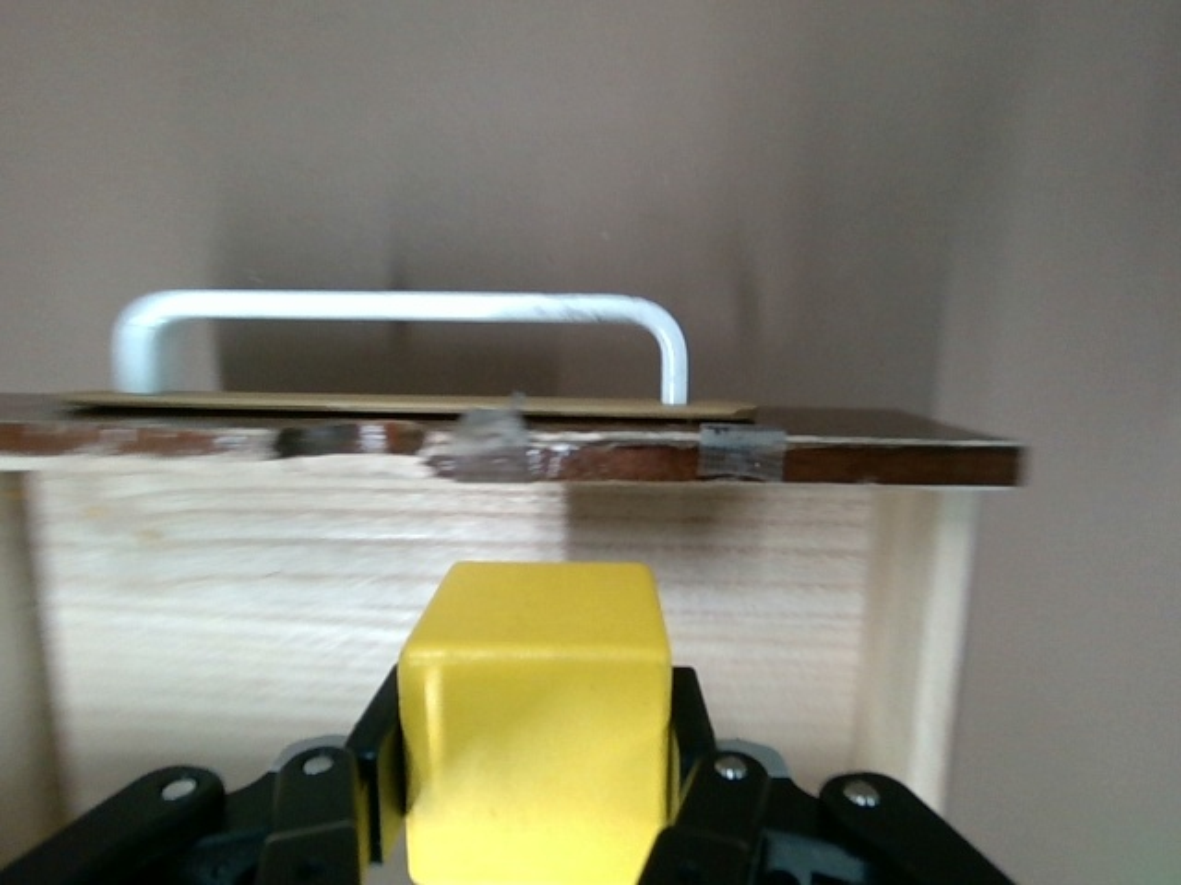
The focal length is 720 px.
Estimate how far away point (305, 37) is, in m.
0.327
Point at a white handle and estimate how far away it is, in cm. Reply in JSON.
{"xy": [144, 364], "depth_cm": 21.7}
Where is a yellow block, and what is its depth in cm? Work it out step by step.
Position in the image: (536, 668)
Endpoints: (403, 723), (668, 723)
Apparent size = 668 − 403 = 265 px
Real size ≈ 4.7 cm
Distance from the camera = focal length × real size / apparent size = 720 × 4.7 / 265 = 12.8 cm
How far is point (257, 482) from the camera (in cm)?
24.9
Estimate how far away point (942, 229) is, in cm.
33.1
